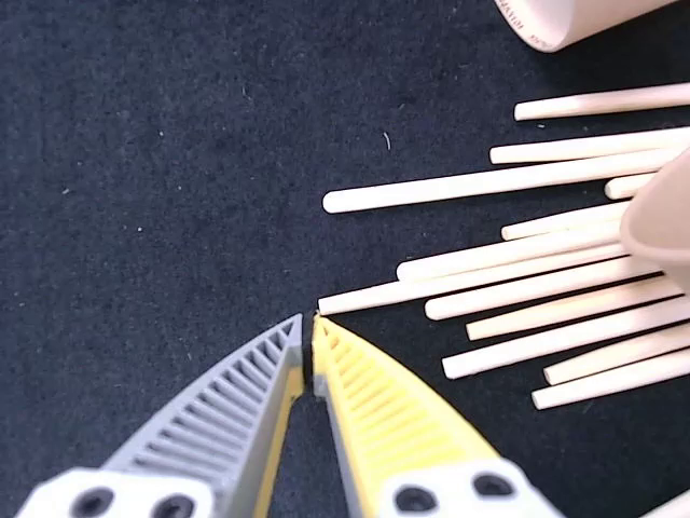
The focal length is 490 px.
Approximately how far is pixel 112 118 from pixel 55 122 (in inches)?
0.66

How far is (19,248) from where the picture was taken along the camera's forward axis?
0.456ft

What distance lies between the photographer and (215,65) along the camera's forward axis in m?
0.142

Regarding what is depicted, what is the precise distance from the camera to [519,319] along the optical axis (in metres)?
0.128

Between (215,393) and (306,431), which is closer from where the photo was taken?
(215,393)

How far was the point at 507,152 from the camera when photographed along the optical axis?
0.432 ft

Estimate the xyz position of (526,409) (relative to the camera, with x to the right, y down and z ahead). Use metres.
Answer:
(0.050, 0.041, 0.128)

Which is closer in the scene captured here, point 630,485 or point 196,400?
point 196,400

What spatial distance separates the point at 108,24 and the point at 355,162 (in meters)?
0.084

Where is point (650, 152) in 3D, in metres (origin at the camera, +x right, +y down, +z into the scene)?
(0.083, -0.026, 0.128)

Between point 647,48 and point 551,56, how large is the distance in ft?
0.088

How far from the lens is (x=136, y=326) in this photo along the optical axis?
13.5cm

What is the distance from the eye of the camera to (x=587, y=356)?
12.7cm

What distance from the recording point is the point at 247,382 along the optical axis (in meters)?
0.101

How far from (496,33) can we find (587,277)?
0.072 meters

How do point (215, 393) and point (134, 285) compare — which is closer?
point (215, 393)

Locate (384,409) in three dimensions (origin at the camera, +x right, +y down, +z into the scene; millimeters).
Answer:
(10, 30, 95)

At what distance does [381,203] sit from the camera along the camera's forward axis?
0.132 meters

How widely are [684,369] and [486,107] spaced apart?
8.5cm

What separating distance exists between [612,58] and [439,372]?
99 millimetres

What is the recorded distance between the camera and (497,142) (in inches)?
5.34
